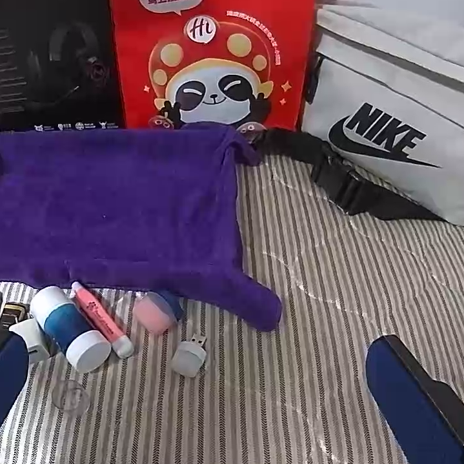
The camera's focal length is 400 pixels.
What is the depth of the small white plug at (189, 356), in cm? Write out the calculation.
Physical size ≈ 3.3 cm
Endpoints: (184, 376), (195, 336)
Apparent size = sqrt((195 - 184)^2 + (376 - 336)^2) = 41 px
Depth = focal length * physical size / apparent size = 400 * 3.3 / 41 = 32.2 cm
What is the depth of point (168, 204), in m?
0.43
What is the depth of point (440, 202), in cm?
39.6
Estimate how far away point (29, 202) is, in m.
0.44
